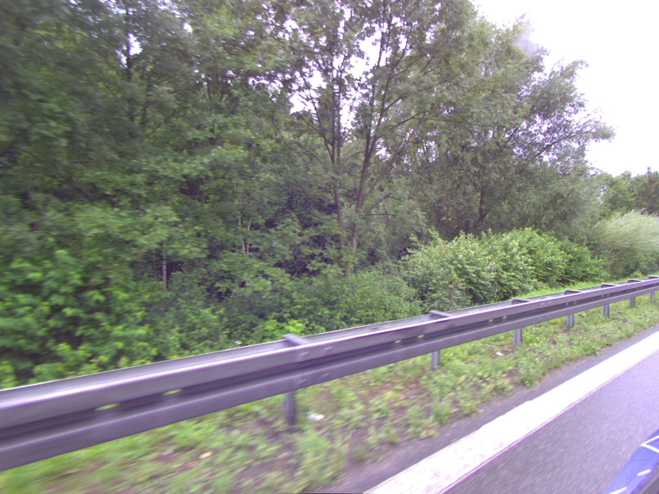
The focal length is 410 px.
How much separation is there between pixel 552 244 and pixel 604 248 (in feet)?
26.9

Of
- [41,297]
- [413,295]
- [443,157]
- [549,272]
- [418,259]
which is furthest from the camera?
[443,157]

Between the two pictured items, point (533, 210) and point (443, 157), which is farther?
point (443, 157)

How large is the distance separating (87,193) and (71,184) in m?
0.76

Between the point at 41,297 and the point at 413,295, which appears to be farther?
the point at 413,295

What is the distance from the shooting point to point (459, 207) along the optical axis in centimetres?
2233

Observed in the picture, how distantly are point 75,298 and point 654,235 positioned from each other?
3028 cm

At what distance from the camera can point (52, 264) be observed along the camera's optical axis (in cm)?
616

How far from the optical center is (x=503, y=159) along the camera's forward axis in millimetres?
21994

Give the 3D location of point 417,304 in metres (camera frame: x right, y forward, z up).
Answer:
(2.69, 12.64, -1.72)

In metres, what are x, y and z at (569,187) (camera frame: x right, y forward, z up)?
(11.21, 19.18, 2.69)

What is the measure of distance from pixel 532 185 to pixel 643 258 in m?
13.6

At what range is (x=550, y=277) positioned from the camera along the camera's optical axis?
17948 mm

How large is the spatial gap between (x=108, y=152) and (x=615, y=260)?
93.5ft

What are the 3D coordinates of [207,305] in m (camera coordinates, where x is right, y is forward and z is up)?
(-2.70, 9.05, -1.25)

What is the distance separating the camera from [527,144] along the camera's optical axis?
22354mm

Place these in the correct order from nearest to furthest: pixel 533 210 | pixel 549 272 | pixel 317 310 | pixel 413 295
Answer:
pixel 317 310 → pixel 413 295 → pixel 549 272 → pixel 533 210

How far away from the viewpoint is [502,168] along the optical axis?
23.3 m

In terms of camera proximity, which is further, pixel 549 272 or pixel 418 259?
pixel 549 272

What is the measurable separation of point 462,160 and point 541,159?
16.2ft

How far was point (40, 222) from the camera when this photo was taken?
610 cm

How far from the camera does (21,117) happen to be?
5.76m

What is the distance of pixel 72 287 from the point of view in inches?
241
